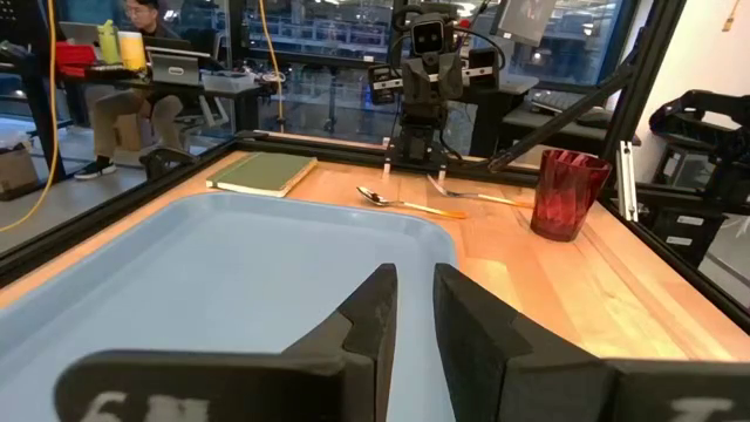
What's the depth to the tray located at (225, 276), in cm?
37.9 centimetres
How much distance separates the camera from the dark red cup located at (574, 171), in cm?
50.1 centimetres
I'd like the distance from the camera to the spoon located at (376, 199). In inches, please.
23.3 inches
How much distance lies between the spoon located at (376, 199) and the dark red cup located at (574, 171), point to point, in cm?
28.1 centimetres
